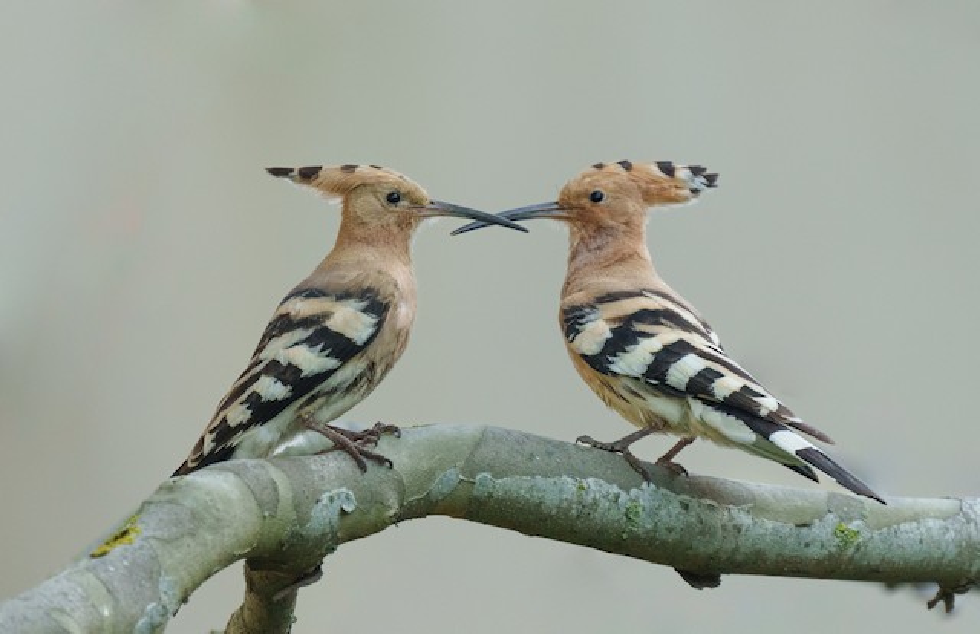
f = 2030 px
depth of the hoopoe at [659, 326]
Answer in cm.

Roughly 88.6 cm.

